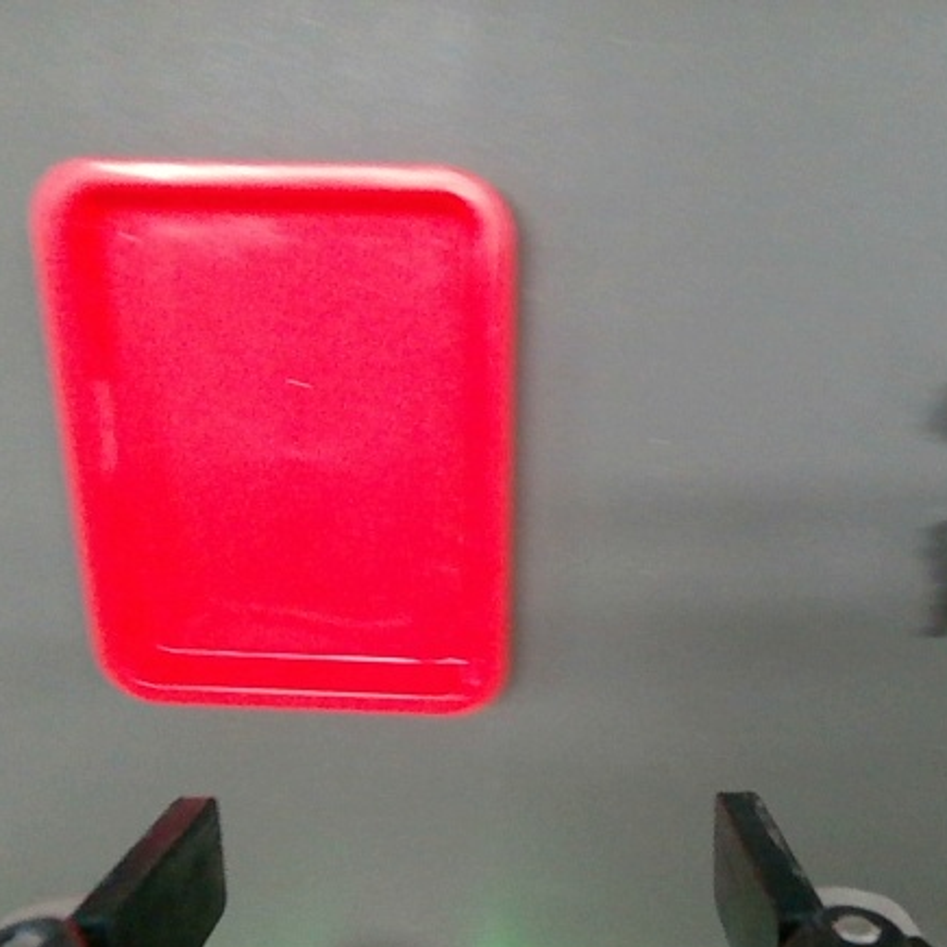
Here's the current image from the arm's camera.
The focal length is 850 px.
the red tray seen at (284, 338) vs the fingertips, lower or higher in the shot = higher
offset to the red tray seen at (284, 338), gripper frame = 13.6cm left, 14.8cm up and 35.9cm forward
